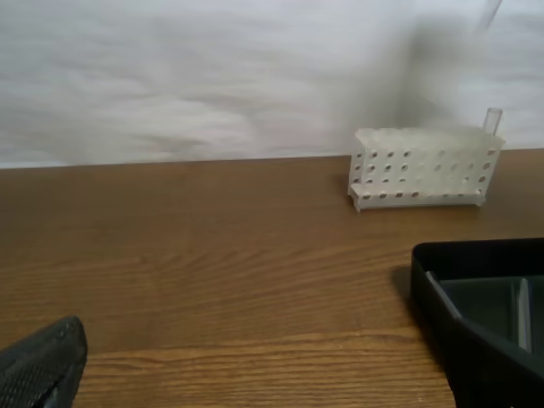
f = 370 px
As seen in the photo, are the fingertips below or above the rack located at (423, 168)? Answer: below
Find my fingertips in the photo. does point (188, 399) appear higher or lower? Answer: lower
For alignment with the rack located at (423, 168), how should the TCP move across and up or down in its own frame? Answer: right by 18.3 centimeters; down by 9.5 centimeters
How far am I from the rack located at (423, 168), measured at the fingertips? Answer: approx 43.6 centimeters
